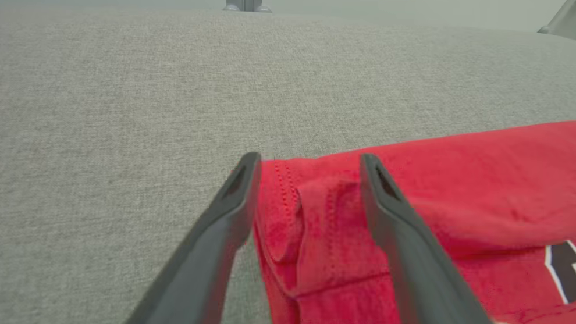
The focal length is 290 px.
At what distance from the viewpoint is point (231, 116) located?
174mm

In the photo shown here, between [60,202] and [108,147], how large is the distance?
0.034 meters

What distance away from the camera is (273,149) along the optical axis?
0.162 metres

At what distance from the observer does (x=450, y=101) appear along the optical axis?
0.713 ft

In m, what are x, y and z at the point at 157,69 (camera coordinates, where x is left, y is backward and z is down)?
(0.089, -0.196, -0.064)

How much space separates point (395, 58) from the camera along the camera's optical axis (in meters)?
0.252

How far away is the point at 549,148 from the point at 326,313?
0.193 m

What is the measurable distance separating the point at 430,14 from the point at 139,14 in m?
0.716

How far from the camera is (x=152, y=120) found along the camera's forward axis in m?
0.165

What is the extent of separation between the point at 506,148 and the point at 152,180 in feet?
0.699

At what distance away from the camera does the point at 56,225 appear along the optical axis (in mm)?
123

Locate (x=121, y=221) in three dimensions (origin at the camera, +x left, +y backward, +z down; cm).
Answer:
(7.2, -12.7, 2.6)

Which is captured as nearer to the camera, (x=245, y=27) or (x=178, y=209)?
(x=178, y=209)

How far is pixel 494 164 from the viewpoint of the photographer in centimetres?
16.8

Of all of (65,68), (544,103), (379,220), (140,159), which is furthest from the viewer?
(544,103)

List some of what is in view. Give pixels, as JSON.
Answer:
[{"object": "red hem", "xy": [307, 221]}]

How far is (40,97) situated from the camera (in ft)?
0.545

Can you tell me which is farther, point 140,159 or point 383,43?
point 383,43
